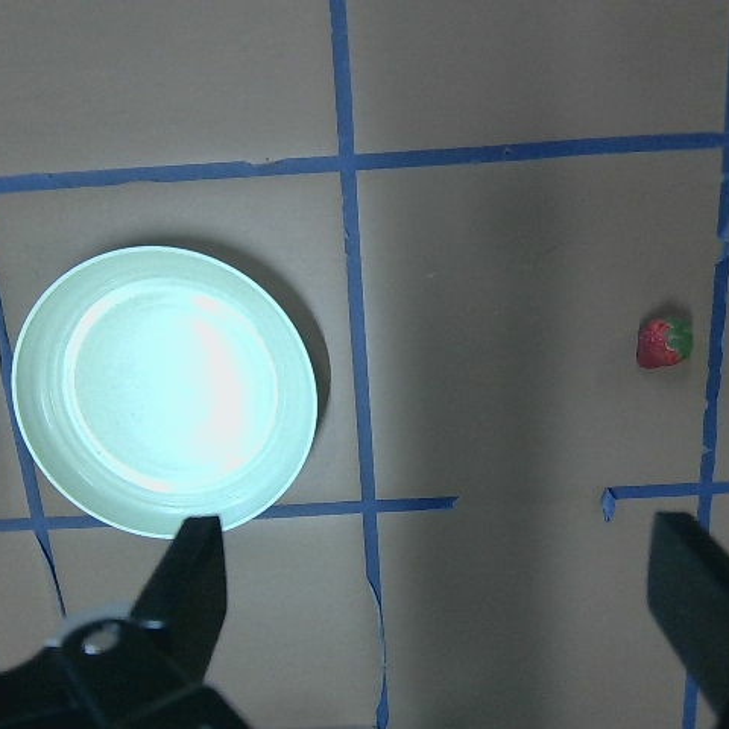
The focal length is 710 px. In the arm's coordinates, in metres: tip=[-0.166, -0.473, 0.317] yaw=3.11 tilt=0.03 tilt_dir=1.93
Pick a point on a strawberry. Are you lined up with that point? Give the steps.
Strawberry: at (667, 334)
Going straight down, the gripper lands at: (406, 307)
Gap right in the picture ≈ 0.163 m
Gap up in the picture ≈ -0.016 m
Picture right, in the arm's axes = (cos(yaw), sin(yaw)) = (cos(3.11), sin(3.11)) = (-1.000, 0.032)
Picture up, in the arm's axes = (-sin(yaw), cos(yaw)) = (-0.032, -1.000)
Move = gap right × picture right + gap up × picture up = 0.163 × (-1.000, 0.032) + (-0.016) × (-0.032, -1.000) = (-0.162, 0.021) m
Target = tip + move = (-0.166, -0.473) + (-0.162, 0.021) = (-0.328, -0.452) m
Length of the move = √((-0.162)² + 0.021²) = 0.163 m
Lined up (within 0.02 m)? 0.163 ≥ 0.02, so no
